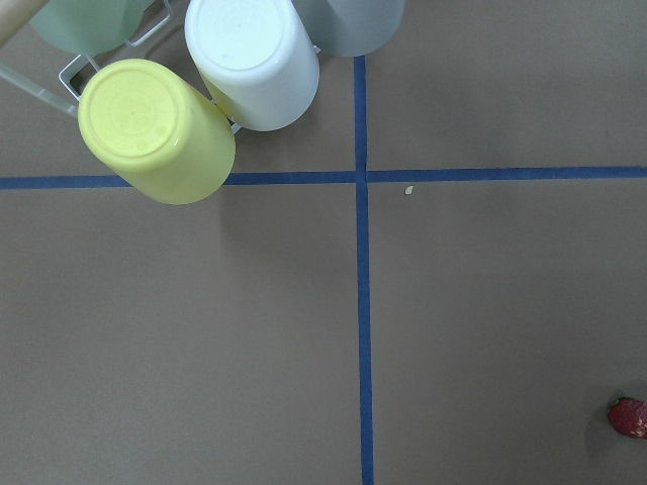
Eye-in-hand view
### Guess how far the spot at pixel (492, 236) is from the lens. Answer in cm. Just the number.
39.0

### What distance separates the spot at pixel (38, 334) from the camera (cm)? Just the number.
38.9

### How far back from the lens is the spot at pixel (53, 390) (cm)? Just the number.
38.8

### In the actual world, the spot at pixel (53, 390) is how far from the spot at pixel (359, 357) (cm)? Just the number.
25.5

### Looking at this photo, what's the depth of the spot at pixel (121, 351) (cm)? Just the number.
38.8

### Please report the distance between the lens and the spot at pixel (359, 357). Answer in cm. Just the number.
38.8

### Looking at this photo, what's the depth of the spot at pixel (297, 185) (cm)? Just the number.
39.1

